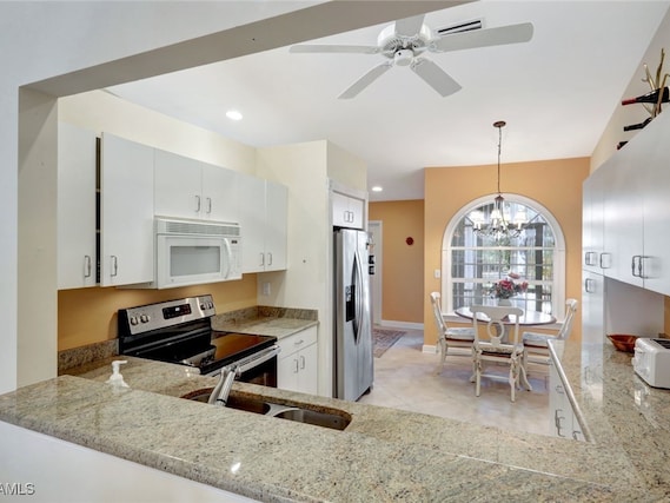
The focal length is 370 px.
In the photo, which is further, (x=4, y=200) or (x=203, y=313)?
(x=203, y=313)

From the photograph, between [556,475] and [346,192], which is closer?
[556,475]

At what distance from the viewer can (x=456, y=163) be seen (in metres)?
5.23

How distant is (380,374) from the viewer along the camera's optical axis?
470 cm

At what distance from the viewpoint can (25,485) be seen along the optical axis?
1096 mm

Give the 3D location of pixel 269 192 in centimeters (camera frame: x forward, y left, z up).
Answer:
(319, 57, 51)

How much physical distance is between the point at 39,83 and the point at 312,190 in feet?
7.42

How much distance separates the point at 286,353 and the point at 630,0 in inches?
117

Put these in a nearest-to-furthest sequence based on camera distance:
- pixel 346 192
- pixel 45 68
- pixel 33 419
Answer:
pixel 33 419 < pixel 45 68 < pixel 346 192

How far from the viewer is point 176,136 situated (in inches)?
109

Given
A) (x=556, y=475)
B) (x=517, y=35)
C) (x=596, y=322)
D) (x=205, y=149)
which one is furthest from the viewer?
(x=205, y=149)

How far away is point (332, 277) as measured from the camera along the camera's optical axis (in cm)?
338

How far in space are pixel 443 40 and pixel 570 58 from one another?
4.05ft

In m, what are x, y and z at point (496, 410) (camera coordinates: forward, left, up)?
(3.61, -1.56, -1.54)

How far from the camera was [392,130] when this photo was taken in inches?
153

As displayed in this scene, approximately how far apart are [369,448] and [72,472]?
2.64ft

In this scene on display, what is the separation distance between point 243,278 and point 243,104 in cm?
154

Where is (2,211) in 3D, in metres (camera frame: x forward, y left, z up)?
(1.27, 1.16, 0.14)

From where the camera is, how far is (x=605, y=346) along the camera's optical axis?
2.41 meters

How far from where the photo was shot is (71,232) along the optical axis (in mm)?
1731

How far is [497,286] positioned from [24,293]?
464cm

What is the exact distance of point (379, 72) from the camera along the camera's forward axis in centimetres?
219
